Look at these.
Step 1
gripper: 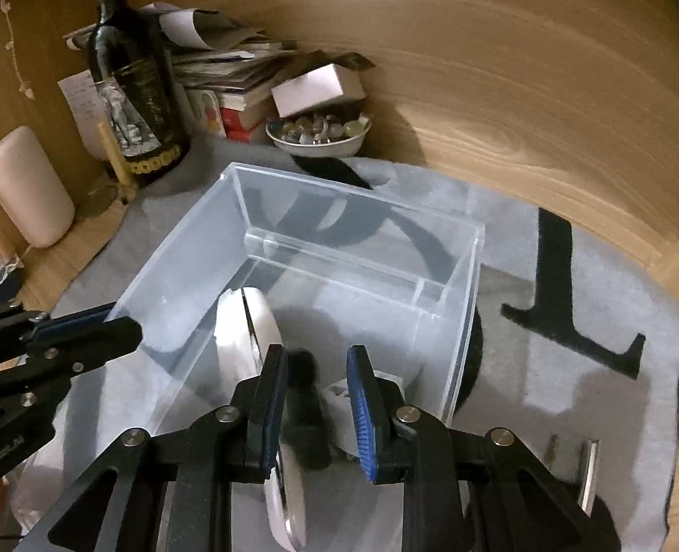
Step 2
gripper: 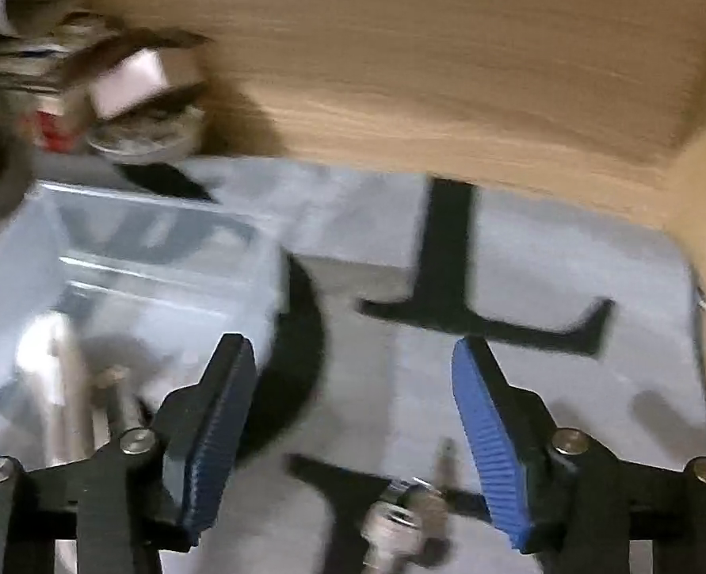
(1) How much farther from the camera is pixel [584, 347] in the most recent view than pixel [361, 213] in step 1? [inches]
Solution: 4.3 inches
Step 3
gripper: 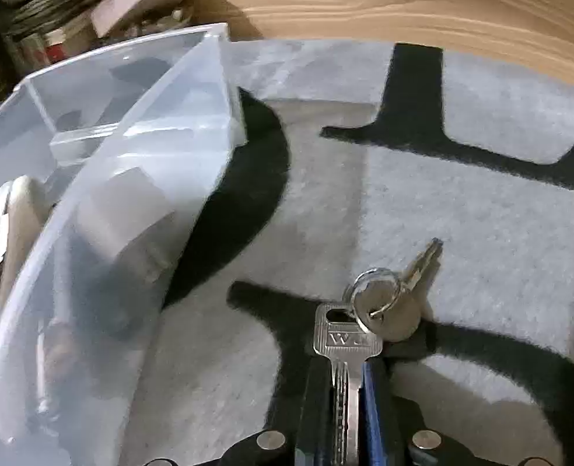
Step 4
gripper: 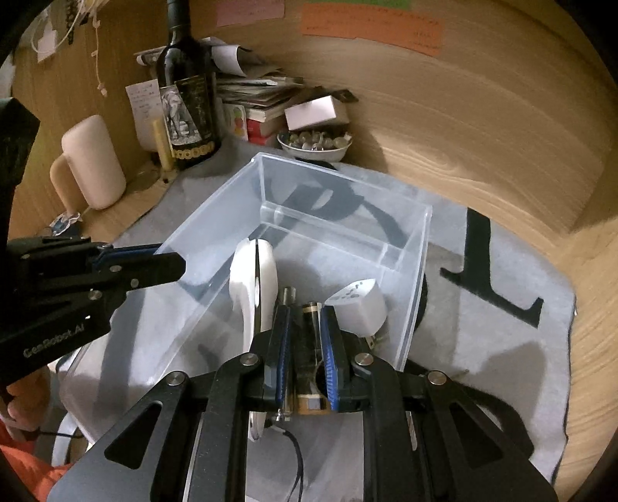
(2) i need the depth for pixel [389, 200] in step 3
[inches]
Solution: 6.6 inches
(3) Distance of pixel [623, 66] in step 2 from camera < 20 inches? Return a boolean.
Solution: true
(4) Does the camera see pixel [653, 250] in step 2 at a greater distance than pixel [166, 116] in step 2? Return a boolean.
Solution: false
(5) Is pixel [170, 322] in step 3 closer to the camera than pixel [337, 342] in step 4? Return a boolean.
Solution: false
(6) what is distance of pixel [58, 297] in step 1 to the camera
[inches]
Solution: 8.6 inches
